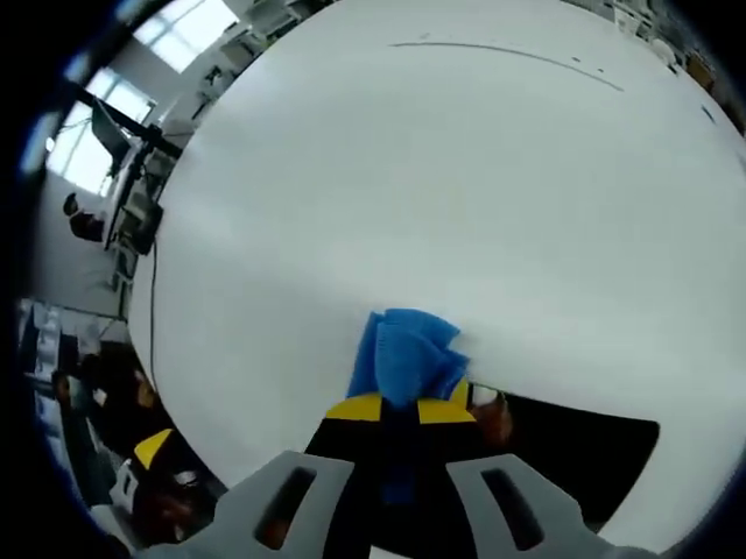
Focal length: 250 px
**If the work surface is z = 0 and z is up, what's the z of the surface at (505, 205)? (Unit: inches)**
~0.0 inches

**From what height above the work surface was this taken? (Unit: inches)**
~5.5 inches

